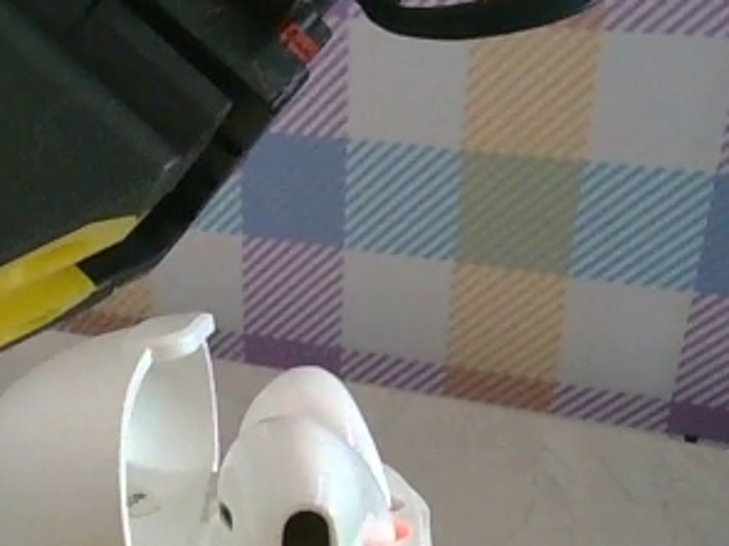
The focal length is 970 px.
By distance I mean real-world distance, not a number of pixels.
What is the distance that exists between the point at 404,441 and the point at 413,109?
0.245m

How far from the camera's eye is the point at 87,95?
0.356ft

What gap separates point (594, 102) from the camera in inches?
27.31

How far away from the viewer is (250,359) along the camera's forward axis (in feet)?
2.773

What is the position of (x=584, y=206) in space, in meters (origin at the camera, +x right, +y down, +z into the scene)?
(0.157, -0.046, 0.719)

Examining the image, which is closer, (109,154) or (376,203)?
(109,154)

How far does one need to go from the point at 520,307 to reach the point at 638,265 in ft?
0.305

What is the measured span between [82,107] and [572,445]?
0.593m

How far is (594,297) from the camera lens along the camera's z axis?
73.9cm

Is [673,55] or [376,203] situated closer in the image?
[673,55]

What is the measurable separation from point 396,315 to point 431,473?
19.6 centimetres

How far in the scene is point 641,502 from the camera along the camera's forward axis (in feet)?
1.963

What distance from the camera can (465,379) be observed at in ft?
2.595

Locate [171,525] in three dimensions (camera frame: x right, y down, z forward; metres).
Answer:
(-0.018, 0.023, 0.086)

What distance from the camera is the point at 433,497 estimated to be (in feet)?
1.953

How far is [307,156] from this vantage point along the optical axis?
76.7cm

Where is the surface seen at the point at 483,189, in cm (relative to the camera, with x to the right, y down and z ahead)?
(8.7, -6.0, 73.6)

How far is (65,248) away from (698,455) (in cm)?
61.0

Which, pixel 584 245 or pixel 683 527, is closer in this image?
pixel 683 527

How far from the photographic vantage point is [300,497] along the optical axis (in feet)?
0.222

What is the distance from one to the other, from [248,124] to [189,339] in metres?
0.057

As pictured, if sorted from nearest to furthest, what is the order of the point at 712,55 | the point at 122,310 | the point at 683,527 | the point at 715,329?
the point at 683,527, the point at 712,55, the point at 715,329, the point at 122,310

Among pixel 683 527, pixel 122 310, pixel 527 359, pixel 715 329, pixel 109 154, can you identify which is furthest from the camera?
pixel 122 310
